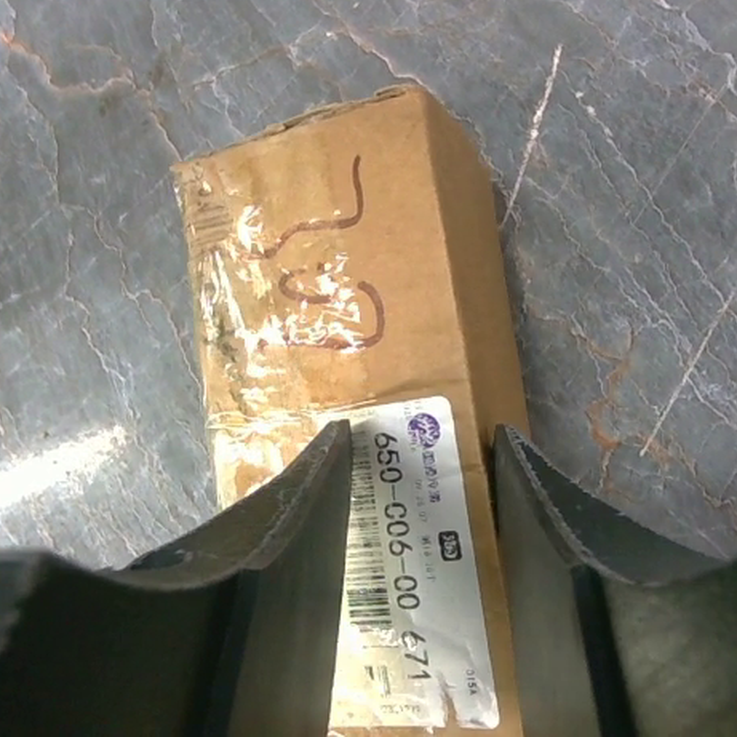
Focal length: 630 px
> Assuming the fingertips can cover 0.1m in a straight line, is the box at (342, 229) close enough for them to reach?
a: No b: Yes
b: Yes
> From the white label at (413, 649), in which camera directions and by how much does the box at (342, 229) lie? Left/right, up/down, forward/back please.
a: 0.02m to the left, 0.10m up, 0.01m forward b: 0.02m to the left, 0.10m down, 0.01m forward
a: 0.02m to the left, 0.10m up, 0.01m forward
